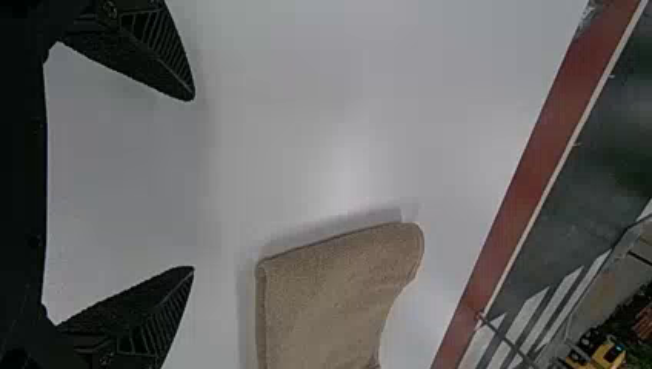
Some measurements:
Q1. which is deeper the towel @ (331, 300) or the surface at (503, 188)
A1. surface at (503, 188)

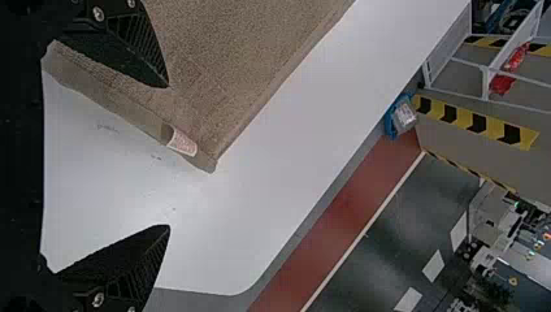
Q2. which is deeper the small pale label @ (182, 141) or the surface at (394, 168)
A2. surface at (394, 168)

